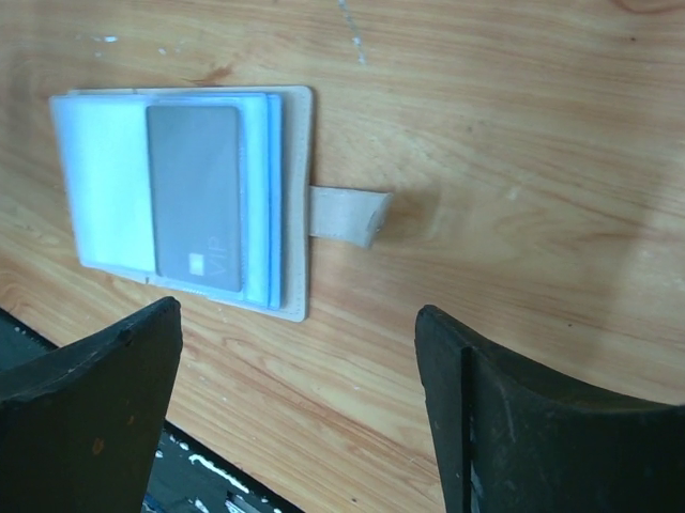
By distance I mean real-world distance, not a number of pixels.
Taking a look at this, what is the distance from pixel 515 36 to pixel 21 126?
29.5cm

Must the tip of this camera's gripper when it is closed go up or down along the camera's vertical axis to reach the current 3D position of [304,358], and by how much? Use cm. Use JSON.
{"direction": "down", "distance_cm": 3.2}

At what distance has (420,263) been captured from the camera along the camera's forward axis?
18.3 centimetres

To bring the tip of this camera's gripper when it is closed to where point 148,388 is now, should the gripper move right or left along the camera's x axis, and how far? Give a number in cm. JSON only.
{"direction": "left", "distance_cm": 3.5}

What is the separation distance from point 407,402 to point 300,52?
15.4 centimetres

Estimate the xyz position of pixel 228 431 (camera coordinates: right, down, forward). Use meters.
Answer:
(-0.064, 0.098, 0.254)

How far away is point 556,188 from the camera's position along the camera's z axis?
157 mm

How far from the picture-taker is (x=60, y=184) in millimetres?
276

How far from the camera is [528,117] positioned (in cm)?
15.6

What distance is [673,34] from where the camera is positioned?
135 mm

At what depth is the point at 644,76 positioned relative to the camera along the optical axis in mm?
140

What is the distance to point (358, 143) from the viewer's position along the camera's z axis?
0.604 feet

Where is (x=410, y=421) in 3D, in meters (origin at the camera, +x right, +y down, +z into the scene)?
(0.029, 0.072, 0.201)

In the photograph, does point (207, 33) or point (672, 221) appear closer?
point (672, 221)

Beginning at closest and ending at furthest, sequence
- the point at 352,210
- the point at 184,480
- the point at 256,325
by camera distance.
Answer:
the point at 352,210
the point at 256,325
the point at 184,480

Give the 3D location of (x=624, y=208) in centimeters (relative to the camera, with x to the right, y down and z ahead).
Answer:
(8.9, -1.5, 14.9)

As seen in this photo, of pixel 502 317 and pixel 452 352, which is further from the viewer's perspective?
pixel 502 317

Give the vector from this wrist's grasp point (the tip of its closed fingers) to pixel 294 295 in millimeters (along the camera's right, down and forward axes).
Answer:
(-7, 1, 62)

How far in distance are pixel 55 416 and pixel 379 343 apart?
14.1cm

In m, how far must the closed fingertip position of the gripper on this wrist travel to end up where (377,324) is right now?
0.06

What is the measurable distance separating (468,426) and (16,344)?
37.7 cm

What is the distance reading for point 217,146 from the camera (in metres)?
0.20

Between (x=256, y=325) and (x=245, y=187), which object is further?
(x=256, y=325)

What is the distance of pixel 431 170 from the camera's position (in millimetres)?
173

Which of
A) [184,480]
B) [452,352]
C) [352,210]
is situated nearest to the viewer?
[452,352]

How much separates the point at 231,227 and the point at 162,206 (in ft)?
0.14

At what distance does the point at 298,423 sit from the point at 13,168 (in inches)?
10.09
